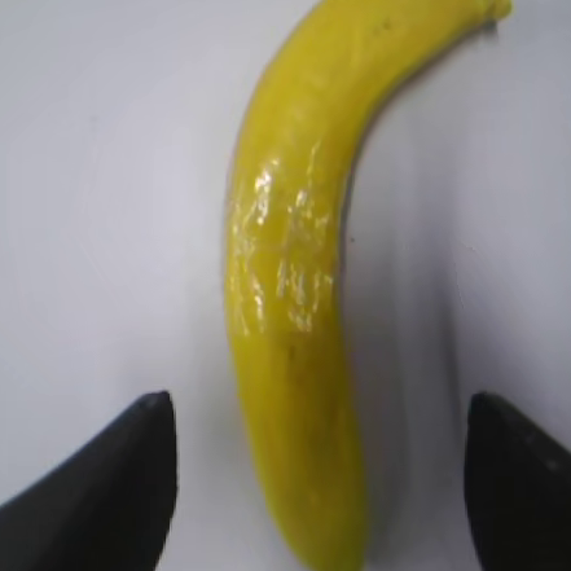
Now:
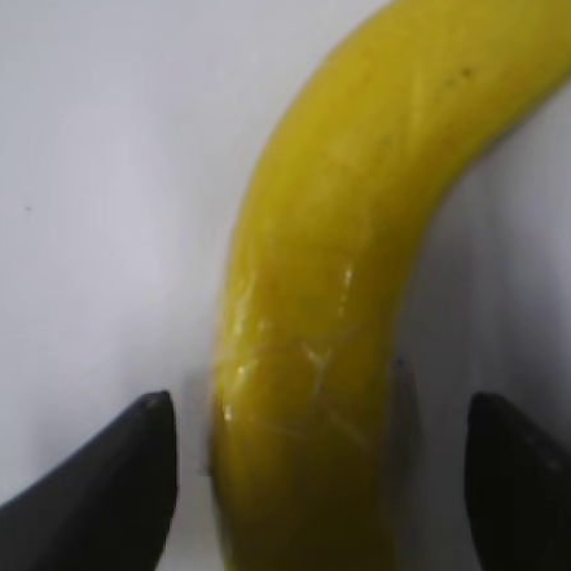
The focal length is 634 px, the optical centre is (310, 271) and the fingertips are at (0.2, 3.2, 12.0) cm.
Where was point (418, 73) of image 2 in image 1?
[357, 23]
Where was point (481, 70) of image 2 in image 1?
[396, 25]
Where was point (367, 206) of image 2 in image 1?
[326, 116]
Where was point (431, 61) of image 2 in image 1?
[365, 15]
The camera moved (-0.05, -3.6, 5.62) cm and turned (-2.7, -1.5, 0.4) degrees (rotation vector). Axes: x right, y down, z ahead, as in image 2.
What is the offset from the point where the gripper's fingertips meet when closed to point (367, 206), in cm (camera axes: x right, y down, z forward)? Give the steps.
Same point in image 1: (326, 116)
Lens distortion: small
With the camera's turn undone = (326, 116) rotated by (2.7, 1.5, -0.4) degrees = (342, 84)
Parallax in y = 84 - 206 = -122 px
Pixels from centre = 84 - 271 = -187 px
Depth = (focal length · move down - pixels from centre · move ahead) / parallax = (634 · (-3.6) - (-187) · 5.62) / (-122) = (-2282.4 - (-1050.94)) / (-122) = -1231.46 / (-122) = 10.1 cm
Right of the camera = (x - centre x) · depth / focal length = (367 - 310) · 10.1 / 634 = 0.9 cm
Down from the camera = (y - centre y) · depth / focal length = (206 - 271) · 10.1 / 634 = -1.0 cm
Offset = (right, down, depth) - fingertips = (0.9, -1.0, 10.1) - (0.2, 3.2, 12.0) = (0.7, -4.2, -1.9) cm
Is that point where the fingertips would close? no
